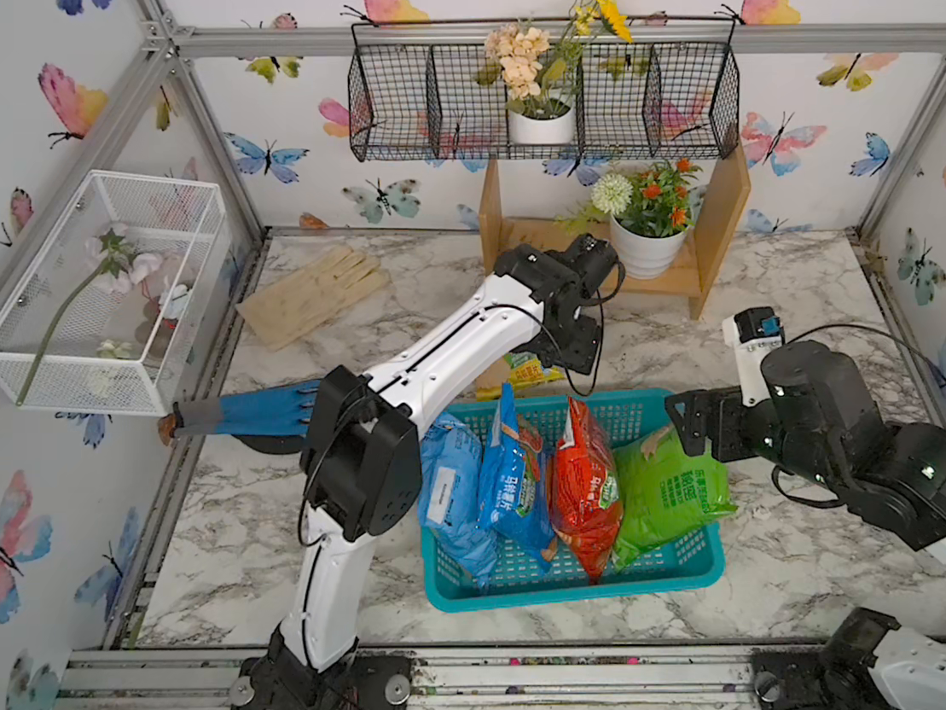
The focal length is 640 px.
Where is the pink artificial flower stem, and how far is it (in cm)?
(119, 264), 76.1 cm
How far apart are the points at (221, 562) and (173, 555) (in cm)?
6.6
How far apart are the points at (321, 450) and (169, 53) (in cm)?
72.3
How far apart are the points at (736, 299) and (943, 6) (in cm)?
53.1
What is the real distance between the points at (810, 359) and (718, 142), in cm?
55.6
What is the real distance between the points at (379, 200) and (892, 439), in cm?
95.3
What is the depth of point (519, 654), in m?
0.781
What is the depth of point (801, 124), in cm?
109.3
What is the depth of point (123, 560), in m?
0.885
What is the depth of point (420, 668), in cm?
77.2
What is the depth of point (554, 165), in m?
1.152
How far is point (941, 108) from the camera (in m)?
1.029
